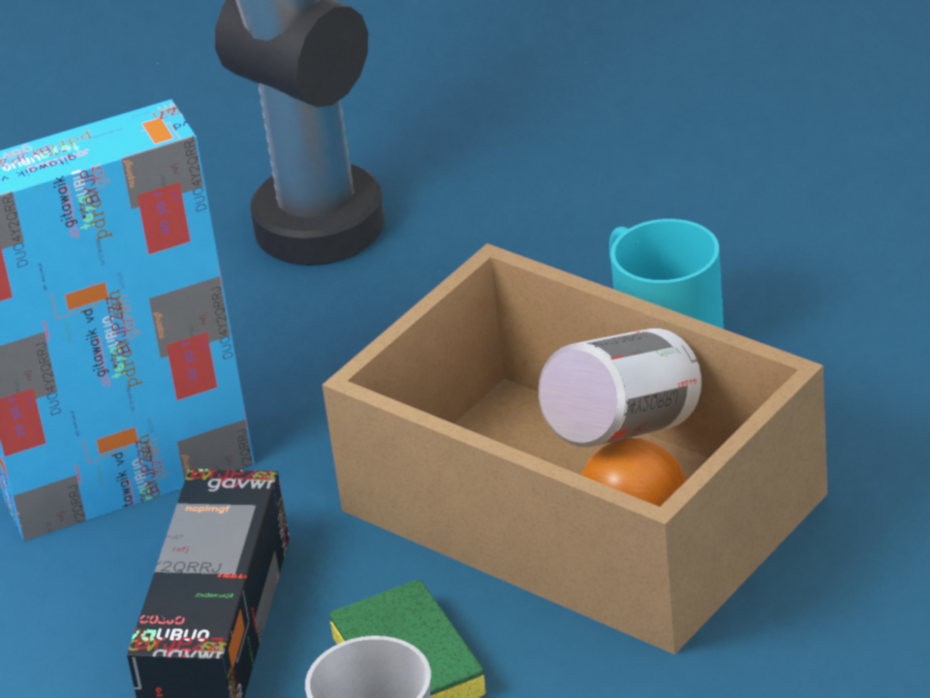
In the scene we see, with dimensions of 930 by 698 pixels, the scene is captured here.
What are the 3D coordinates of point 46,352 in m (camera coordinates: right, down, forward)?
(-0.302, 0.002, 2.259)

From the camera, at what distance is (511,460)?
217.7 cm

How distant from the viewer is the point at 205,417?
7.704ft

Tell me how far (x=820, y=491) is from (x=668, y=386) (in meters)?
0.146

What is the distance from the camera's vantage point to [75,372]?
2.279m

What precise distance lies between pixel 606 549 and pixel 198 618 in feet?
0.938

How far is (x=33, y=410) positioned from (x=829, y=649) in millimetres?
601

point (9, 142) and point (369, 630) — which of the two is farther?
point (9, 142)

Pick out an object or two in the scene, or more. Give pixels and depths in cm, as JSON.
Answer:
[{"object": "sponge", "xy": [419, 628], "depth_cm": 219.0}]

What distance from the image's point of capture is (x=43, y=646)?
225.1 cm

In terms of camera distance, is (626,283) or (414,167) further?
(414,167)

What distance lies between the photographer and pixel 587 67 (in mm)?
2791

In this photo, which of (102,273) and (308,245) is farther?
(308,245)

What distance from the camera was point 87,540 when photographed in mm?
2340

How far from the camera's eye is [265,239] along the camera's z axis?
259.4 centimetres

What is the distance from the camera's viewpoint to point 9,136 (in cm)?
279.3

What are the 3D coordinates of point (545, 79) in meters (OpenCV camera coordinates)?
(0.072, -0.239, 2.782)

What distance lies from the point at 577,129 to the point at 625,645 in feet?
2.150
